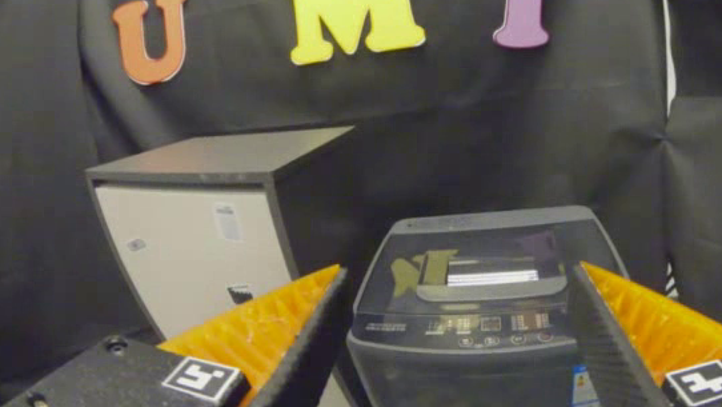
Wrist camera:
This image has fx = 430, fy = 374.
Given the pale cabinet located at column 193, row 246 and point column 413, row 44, return the one closer to the camera.
[A] the pale cabinet located at column 193, row 246
[B] point column 413, row 44

A

What depth does the camera see point column 574, row 83 at?
[A] 92.9 centimetres
[B] 191.8 centimetres

A

Could you tell me how far apart point column 239, row 123 and the pale cabinet located at column 193, row 246 really are?
[A] 356.9 centimetres
[B] 119.1 centimetres
[C] 206.2 centimetres
[D] 68.8 centimetres

D

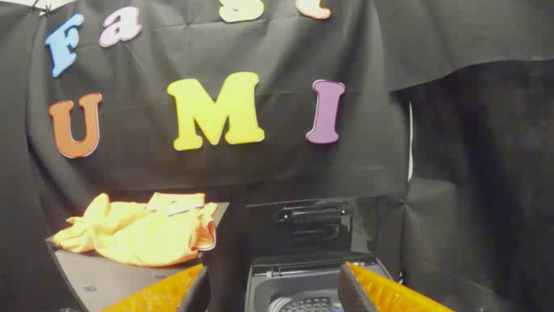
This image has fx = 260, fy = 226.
Given the perforated drum located at column 303, row 309 and the grey table located at column 110, row 281, return the one closer to the camera.
[A] the grey table
[B] the perforated drum

A

What depth does the camera see point column 381, row 35 at?
[A] 93.6 centimetres
[B] 176.6 centimetres

A

Could you tell me how far apart the perforated drum located at column 303, row 309 and the grey table located at column 110, row 281 really are?
[A] 76.8 centimetres
[B] 43.5 centimetres

B

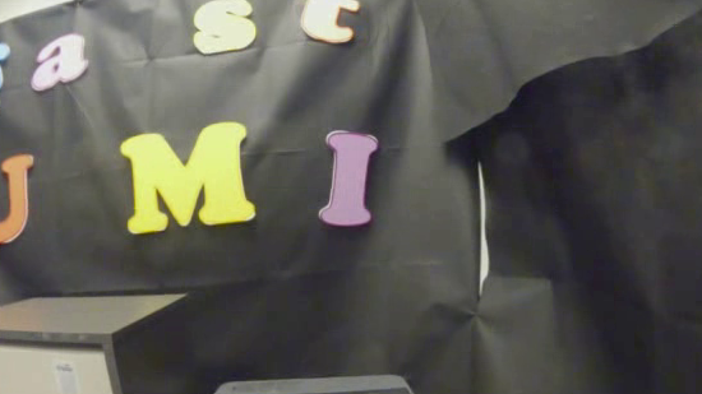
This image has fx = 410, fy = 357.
Given point column 587, row 100 and point column 515, row 144, return the one closer to the camera.
[A] point column 515, row 144
[B] point column 587, row 100

B

What depth does the camera see point column 138, row 4 at?
[A] 397.1 centimetres
[B] 765.9 centimetres
[C] 205.8 centimetres
[D] 106.7 centimetres

D

Could you tell me how far apart point column 587, row 100 and point column 7, row 142 really are?
[A] 150.6 centimetres
[B] 101.2 centimetres
[C] 224.1 centimetres

A

